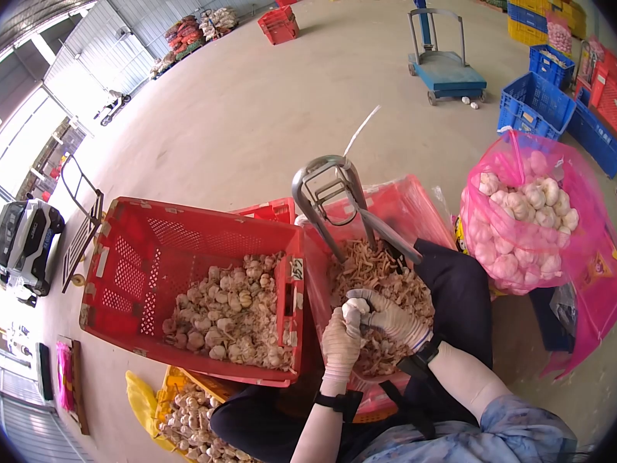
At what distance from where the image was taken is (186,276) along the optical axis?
2.778 ft

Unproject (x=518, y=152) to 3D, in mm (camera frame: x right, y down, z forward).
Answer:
(429, -159, 323)

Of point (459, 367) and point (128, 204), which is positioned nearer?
point (459, 367)

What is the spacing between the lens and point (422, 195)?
67.9 centimetres

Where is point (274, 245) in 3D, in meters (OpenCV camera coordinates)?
(-0.111, 0.046, 0.786)

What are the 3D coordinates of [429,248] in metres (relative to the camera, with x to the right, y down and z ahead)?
(0.380, 0.055, 0.680)

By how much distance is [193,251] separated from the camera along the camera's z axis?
86.6 cm

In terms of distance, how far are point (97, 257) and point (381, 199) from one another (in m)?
0.913

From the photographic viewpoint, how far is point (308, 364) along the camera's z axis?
2.856 ft

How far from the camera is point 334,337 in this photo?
1.344ft

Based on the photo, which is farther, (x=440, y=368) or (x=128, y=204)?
(x=128, y=204)

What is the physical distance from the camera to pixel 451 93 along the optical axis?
1212mm

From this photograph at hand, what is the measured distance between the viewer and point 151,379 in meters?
1.118

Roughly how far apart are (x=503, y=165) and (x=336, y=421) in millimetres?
636

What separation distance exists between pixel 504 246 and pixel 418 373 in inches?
12.01

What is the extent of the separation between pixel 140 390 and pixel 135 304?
0.879 m

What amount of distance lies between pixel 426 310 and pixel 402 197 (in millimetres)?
391

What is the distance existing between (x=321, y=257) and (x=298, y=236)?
0.122 meters

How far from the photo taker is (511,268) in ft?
1.013

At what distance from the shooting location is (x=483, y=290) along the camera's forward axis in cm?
38.3

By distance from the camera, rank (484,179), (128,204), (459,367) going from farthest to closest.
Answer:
(128,204), (484,179), (459,367)

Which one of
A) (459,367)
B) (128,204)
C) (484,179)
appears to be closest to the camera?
(459,367)
